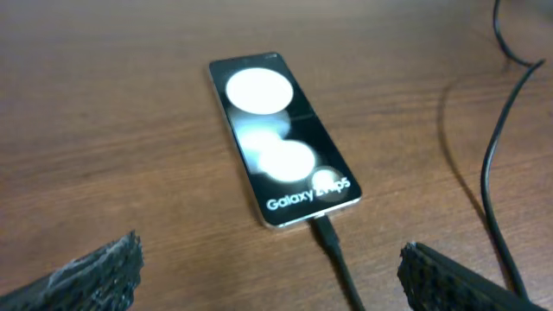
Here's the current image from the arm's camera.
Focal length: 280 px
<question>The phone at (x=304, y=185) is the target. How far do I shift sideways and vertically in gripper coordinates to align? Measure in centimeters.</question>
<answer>Move 1.9 cm to the right and 2.8 cm down.</answer>
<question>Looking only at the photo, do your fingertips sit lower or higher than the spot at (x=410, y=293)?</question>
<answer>The fingertips are higher in the photo.</answer>
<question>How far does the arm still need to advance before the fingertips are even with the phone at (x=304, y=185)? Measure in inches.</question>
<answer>3.5 in or so.</answer>
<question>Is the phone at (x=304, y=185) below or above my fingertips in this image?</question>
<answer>In the image, the phone at (x=304, y=185) is above the fingertips.</answer>
